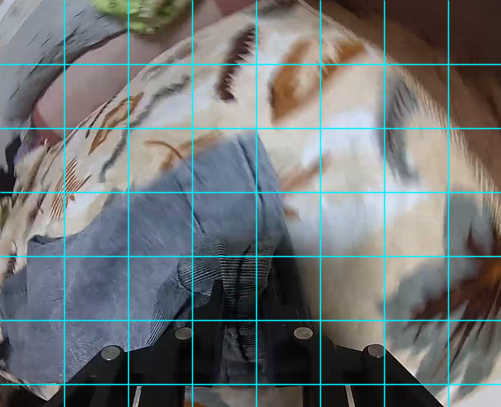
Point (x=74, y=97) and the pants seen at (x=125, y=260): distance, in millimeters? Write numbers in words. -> six hundred thirteen millimetres
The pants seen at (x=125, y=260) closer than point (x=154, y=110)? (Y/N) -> Y
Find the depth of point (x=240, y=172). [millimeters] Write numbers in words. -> one hundred ninety-five millimetres
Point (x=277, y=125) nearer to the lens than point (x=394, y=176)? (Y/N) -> N
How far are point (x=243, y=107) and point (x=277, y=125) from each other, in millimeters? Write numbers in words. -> fifty-six millimetres
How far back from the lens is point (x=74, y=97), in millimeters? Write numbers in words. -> five hundred twelve millimetres
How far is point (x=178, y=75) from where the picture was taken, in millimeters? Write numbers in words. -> three hundred sixty-one millimetres
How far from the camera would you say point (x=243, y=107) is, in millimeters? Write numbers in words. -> two hundred fifty-one millimetres
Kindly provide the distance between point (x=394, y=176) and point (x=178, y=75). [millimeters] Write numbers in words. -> three hundred sixty-five millimetres
